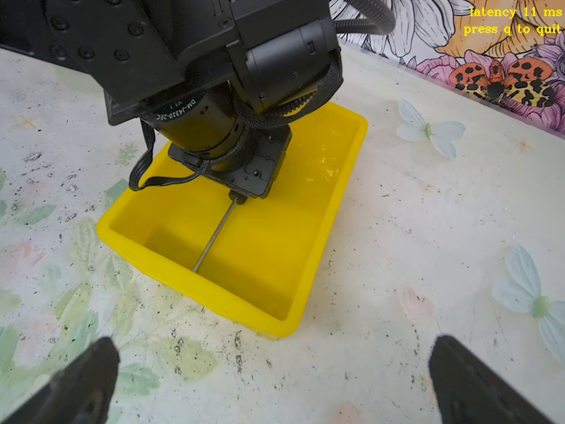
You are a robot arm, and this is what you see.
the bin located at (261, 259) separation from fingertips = 9.4 inches
